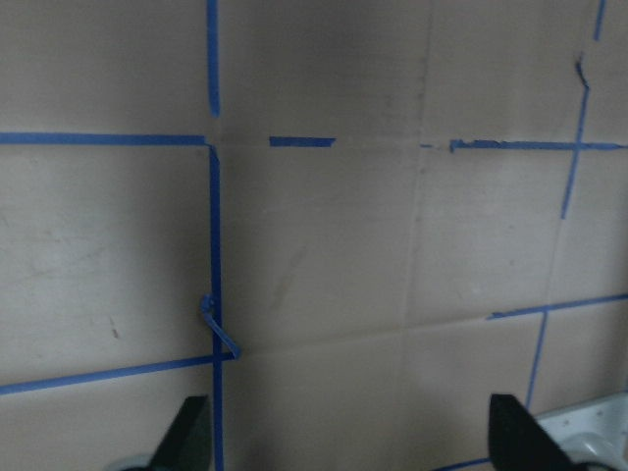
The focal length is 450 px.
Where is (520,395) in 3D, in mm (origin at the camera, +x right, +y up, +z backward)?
(315, -251, -706)

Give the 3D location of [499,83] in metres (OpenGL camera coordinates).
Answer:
(0.220, 0.183, -0.548)

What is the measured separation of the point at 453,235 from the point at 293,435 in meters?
0.324

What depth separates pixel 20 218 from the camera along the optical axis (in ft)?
1.324

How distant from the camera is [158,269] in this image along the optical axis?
0.458 m

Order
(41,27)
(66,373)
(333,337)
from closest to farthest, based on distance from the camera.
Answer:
(41,27), (66,373), (333,337)

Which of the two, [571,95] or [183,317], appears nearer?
[183,317]

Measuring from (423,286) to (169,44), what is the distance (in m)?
0.400

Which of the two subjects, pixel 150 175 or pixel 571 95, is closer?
pixel 150 175

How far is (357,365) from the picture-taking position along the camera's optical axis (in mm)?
579

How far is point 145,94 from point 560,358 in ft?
2.303

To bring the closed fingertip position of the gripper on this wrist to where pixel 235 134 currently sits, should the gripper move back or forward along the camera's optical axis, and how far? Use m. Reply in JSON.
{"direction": "forward", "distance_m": 0.292}

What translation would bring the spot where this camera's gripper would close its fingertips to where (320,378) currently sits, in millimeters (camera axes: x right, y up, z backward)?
(-9, -119, -402)

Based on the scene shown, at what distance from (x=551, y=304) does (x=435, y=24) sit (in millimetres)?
443

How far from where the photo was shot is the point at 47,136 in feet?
1.298

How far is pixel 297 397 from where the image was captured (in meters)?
0.558

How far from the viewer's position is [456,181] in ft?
1.841

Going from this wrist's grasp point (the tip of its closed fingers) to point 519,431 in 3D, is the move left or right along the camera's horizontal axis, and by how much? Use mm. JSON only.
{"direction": "right", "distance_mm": 43}

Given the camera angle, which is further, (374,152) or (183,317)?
(374,152)

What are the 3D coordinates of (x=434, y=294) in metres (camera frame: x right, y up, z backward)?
(0.152, -0.078, -0.594)

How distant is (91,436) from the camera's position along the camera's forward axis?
47.7cm

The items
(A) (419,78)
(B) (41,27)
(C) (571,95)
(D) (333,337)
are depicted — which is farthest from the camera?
(C) (571,95)

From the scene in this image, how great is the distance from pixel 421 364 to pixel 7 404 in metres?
0.477

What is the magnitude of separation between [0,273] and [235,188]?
0.740 feet

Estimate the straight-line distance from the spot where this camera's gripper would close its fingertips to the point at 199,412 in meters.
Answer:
0.055

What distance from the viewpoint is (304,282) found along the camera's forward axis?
1.711 ft

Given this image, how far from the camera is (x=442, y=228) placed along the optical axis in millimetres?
571
